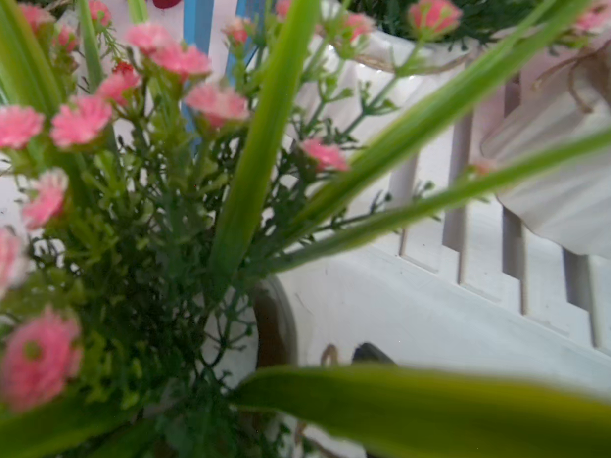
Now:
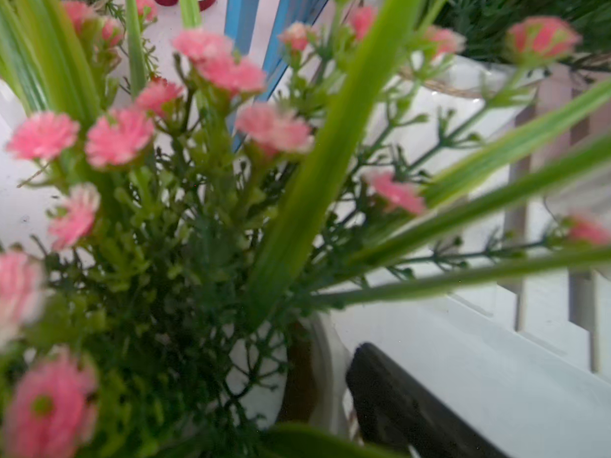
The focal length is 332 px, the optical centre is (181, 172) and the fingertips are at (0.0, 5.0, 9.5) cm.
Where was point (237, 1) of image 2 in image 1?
out of view
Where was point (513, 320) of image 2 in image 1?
[455, 274]
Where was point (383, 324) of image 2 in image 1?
[344, 290]
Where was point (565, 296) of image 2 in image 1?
[500, 251]
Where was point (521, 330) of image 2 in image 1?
[462, 282]
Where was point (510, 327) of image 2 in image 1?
[453, 280]
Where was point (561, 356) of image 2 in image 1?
[496, 302]
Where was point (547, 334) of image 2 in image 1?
[485, 284]
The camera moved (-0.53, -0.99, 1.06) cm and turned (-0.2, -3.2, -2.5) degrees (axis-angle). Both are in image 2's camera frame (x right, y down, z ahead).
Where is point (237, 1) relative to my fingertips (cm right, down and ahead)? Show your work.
Same point in image 1: out of view, so can't triangulate
Depth by eye ≈ 11.5 cm
Right of the camera ≈ 1.9 cm
Down from the camera ≈ -5.5 cm
From the fingertips = (right, down, depth) - fingertips = (1.9, -5.5, 11.5) - (0.0, 5.0, 9.5) = (1.9, -10.5, 2.0) cm
Would closing now pinch that exact spot? no
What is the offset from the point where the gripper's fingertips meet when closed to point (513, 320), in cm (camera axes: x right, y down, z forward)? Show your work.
Same point in image 1: (455, 274)
Lens distortion: small
Corrected for the turn = (455, 274) rotated by (0.2, 3.2, 2.5) degrees = (482, 291)
Parallax in x = 482 - 513 = -31 px
Pixels from centre = 482 - 181 = 301 px
Depth = (focal length · move right - pixels from centre · move ahead) / parallax = (332 · (-0.53) - 301 · 1.06) / (-31) = (-175.96 - 319.06) / (-31) = -495.02 / (-31) = 16.0 cm
Right of the camera ≈ 16.1 cm
Down from the camera ≈ 6.7 cm
From the fingertips = (right, down, depth) - fingertips = (16.1, 6.7, 16.0) - (0.0, 5.0, 9.5) = (16.1, 1.7, 6.5) cm
Would closing now pinch that exact spot? no
